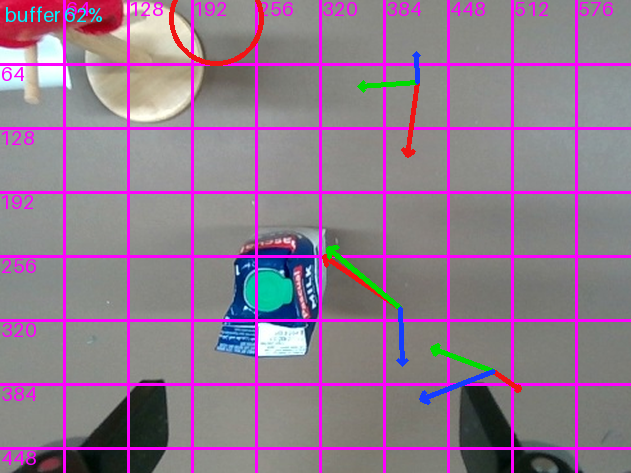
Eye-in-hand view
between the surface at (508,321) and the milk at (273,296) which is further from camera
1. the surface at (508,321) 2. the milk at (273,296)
1
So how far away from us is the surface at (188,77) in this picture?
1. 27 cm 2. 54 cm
2
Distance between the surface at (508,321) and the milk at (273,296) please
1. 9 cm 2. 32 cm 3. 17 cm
2
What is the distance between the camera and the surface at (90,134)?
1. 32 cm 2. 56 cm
2
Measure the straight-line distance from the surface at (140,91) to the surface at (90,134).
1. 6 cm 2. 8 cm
2
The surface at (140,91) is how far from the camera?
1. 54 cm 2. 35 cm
1
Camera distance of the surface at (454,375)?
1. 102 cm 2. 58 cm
2
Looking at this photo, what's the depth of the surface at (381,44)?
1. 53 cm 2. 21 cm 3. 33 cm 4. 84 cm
1
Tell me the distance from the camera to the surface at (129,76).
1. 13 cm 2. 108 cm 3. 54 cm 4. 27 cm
3
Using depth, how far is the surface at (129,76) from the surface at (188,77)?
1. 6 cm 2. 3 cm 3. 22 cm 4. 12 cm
1
